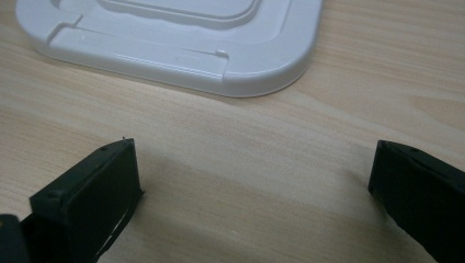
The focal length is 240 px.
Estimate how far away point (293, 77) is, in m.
0.117
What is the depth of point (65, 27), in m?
0.126
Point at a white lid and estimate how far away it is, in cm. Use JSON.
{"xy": [226, 47], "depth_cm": 11.6}
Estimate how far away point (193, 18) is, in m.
0.130
